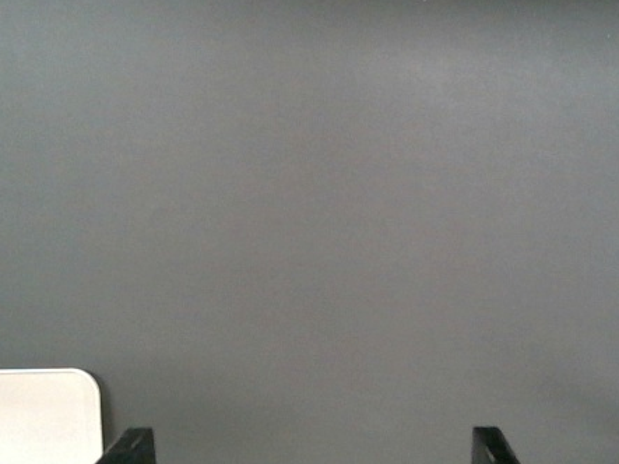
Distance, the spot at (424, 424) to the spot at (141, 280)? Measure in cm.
39.4

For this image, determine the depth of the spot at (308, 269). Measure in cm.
65.6

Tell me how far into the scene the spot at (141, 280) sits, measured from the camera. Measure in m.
0.663

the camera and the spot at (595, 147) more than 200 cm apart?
No.

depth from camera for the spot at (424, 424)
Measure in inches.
26.2

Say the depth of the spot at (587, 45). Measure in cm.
62.6

